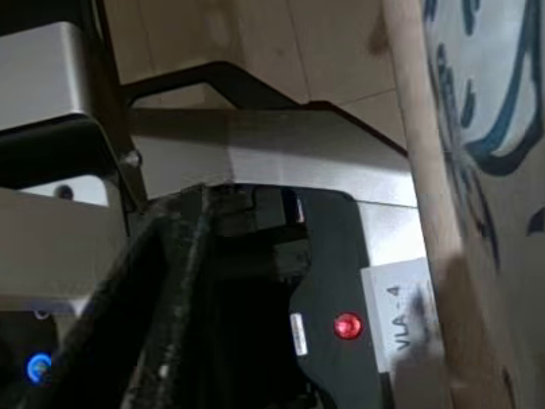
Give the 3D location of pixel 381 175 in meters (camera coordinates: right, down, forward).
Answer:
(0.109, -0.029, 0.866)

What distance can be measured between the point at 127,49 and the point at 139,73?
0.04 metres

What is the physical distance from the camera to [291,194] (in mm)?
915

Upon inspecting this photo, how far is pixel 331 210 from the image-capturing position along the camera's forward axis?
881mm

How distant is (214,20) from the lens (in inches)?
48.48

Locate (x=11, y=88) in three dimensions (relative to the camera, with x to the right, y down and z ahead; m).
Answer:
(-0.143, -0.064, 0.485)

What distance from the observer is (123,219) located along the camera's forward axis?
1.599 feet

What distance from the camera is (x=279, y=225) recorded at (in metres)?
0.94

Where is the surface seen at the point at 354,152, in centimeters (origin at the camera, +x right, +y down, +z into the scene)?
(8.4, -5.3, 88.3)

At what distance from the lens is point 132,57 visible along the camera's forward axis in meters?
1.27

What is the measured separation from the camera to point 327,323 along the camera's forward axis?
864mm

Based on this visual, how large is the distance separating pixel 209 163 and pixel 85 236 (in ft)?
1.67

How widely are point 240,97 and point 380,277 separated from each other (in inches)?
10.33

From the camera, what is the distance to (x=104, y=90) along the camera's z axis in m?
0.49

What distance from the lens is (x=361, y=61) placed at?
3.772 feet

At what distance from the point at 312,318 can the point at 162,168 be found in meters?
0.24
